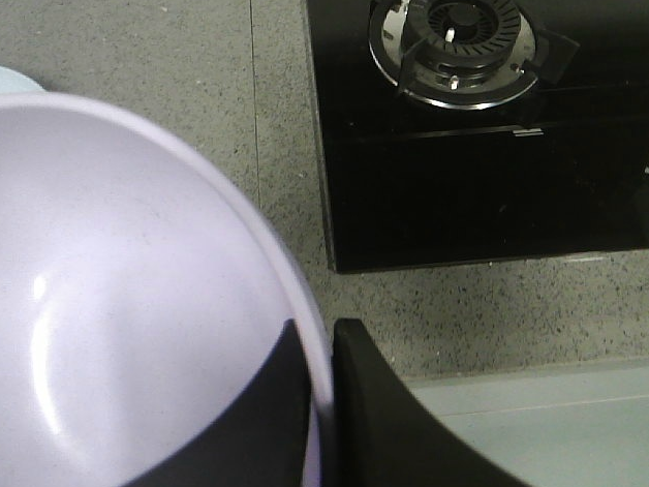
### I need the actual distance from pixel x=419, y=249 to pixel x=425, y=149, not the on-screen one.
1. 2 inches
2. 4 inches
2.

### Pixel x=58, y=304 is how far from the camera?
1. 3 inches
2. 6 inches
2.

### Guess how far pixel x=410, y=201 is from the lens.
1. 28 inches
2. 17 inches
3. 46 inches
4. 10 inches
2.

### how far away is pixel x=425, y=149 from the camera in this shot
1. 34 inches
2. 18 inches
2.

### By how much does the camera's distance to pixel x=562, y=245 exceed its distance to pixel x=118, y=363?
1. 21 inches
2. 42 inches
3. 10 inches
4. 87 inches
3.

